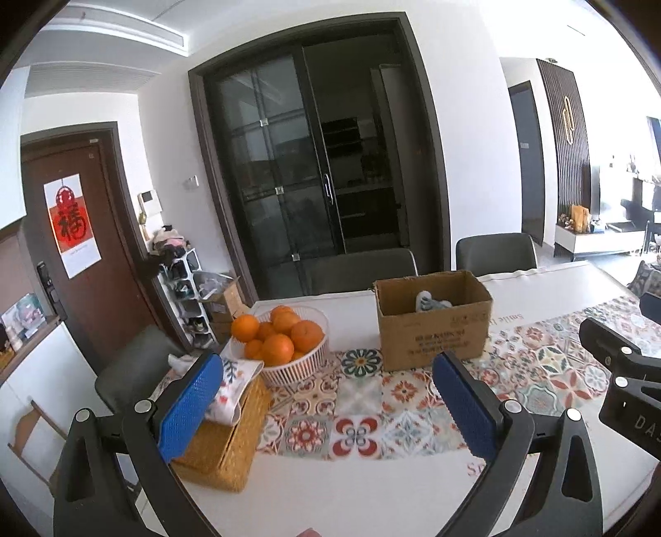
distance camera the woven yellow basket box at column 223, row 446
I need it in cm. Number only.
31.1
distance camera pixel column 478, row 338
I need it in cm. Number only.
45.4
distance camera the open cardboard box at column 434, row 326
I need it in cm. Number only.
44.9
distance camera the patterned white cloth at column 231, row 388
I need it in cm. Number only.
37.9
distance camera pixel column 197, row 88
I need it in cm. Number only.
124.5
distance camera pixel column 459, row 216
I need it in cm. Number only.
146.2
